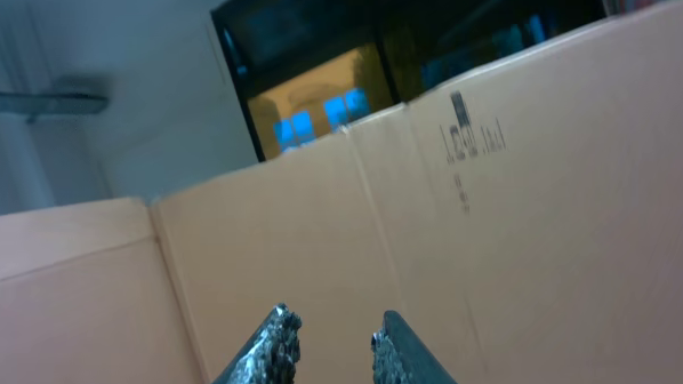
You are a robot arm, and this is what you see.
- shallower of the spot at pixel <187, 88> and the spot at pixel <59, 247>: the spot at pixel <59, 247>
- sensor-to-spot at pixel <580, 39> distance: 24.0 inches
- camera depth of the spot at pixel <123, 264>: 43.0 inches
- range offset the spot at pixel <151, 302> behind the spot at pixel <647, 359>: 19.8 inches
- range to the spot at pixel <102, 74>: 141.1 inches
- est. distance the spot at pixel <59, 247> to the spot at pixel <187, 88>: 106.3 inches
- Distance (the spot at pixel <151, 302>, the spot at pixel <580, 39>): 49.6 inches
